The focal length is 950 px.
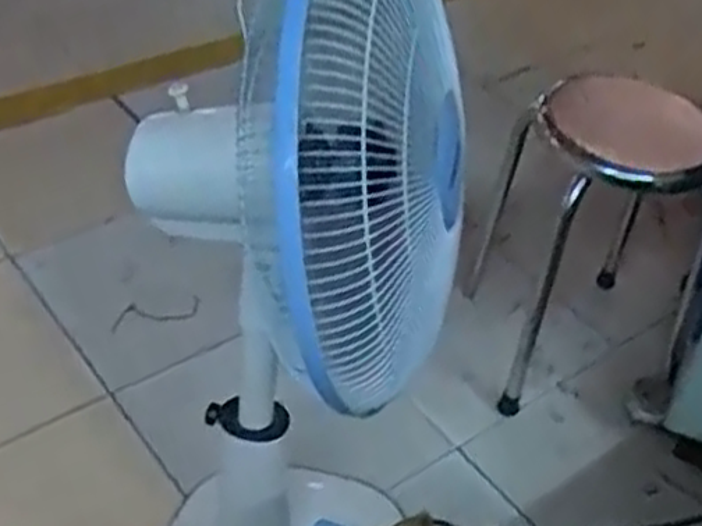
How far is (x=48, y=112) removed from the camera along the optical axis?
2.064m

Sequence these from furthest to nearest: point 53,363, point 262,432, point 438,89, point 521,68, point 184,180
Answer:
1. point 521,68
2. point 53,363
3. point 262,432
4. point 184,180
5. point 438,89

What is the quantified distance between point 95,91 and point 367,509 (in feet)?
3.803

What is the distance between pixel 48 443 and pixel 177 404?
213 mm

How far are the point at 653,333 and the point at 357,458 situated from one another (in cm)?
66.9

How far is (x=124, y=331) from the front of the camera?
65.41 inches

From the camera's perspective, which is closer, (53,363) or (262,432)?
(262,432)

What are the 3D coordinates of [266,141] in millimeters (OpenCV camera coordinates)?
(-58, -84, 660)

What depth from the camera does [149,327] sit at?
1683 mm

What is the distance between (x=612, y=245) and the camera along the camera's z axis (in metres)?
1.760

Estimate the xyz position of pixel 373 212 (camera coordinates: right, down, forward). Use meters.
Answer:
(0.016, -0.036, 0.665)

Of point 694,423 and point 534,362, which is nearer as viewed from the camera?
point 694,423

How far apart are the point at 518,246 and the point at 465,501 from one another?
1.485 feet

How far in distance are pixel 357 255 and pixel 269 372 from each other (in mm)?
460

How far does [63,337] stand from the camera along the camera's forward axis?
1.604 m

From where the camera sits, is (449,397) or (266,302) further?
(449,397)

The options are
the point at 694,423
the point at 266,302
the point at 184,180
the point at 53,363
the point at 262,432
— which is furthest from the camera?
the point at 53,363

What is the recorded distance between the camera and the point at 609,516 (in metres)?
1.524

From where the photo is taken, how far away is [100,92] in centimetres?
210.0

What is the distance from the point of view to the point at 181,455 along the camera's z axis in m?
1.588

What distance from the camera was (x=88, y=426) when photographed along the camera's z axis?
157.3 cm

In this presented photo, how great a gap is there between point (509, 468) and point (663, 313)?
0.460 m

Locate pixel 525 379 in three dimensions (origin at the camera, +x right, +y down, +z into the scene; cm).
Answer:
(29.1, 19.3, 157.2)
